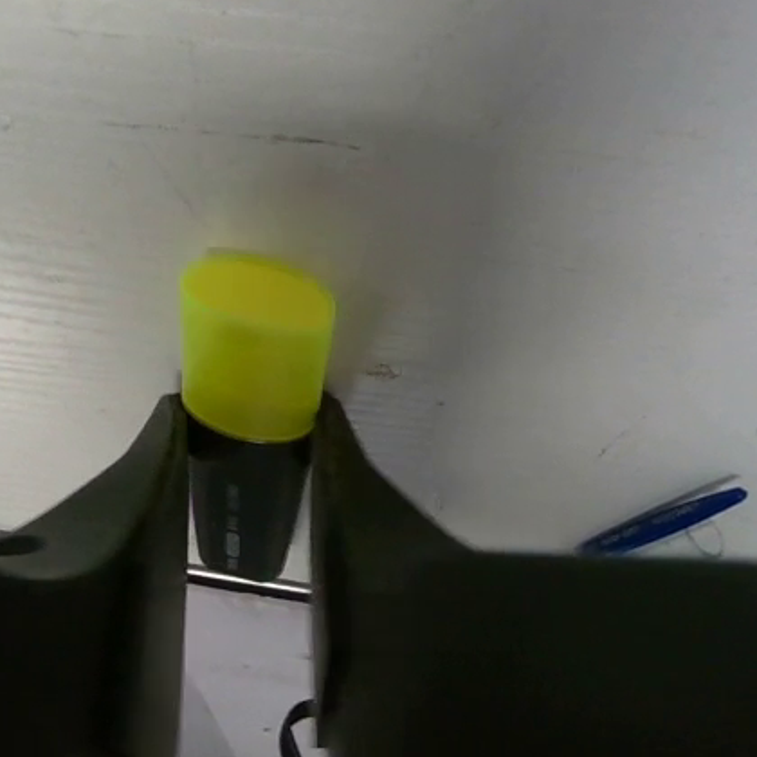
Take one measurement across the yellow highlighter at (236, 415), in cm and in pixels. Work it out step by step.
Actual span ≈ 2.4 cm
Edges: (190, 415), (314, 415)
Apparent span = 314 - 190 = 124 px
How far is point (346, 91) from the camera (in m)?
0.10
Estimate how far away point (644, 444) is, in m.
0.14
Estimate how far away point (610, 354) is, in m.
0.12
